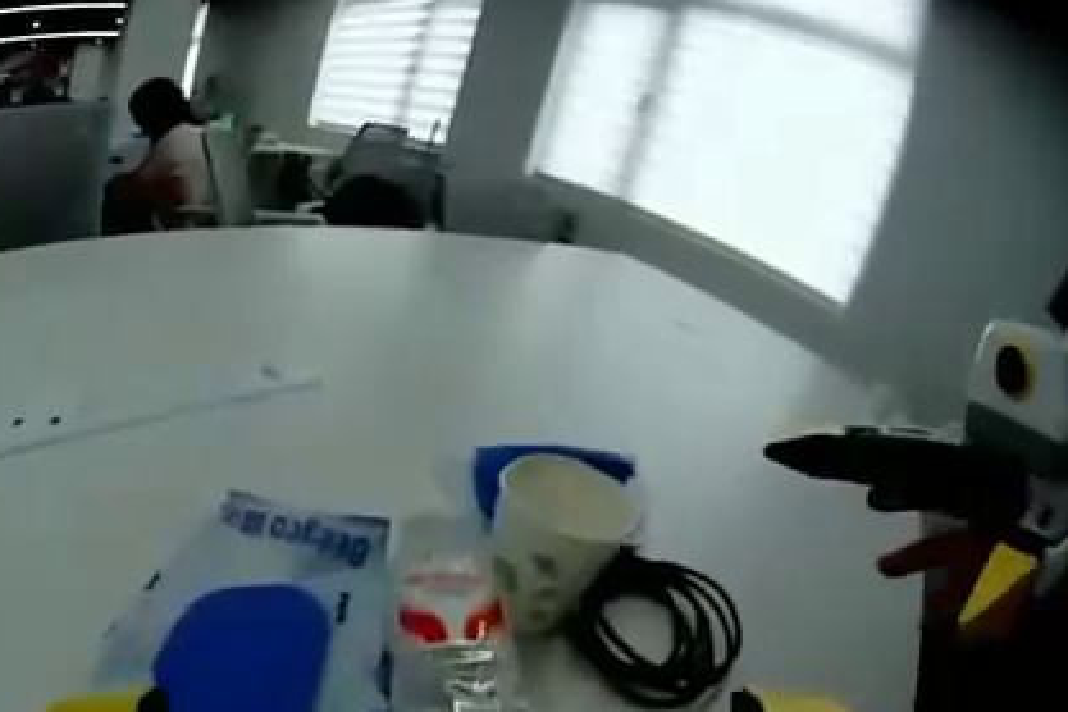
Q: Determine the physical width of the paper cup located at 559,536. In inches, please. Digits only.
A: 2.8
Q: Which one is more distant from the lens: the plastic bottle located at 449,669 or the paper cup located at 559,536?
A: paper cup
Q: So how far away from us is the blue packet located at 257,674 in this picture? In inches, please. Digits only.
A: 8.6
